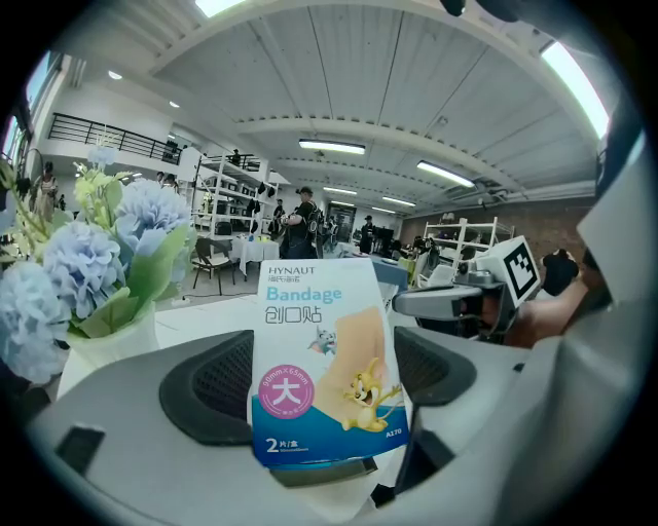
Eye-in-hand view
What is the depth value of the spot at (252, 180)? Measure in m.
about 2.92 meters
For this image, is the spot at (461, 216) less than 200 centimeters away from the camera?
no
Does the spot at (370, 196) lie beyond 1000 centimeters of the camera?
no
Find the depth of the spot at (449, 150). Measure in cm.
about 189 centimeters
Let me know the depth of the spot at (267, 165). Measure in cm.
about 376 centimeters
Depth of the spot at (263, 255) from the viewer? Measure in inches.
about 98 inches
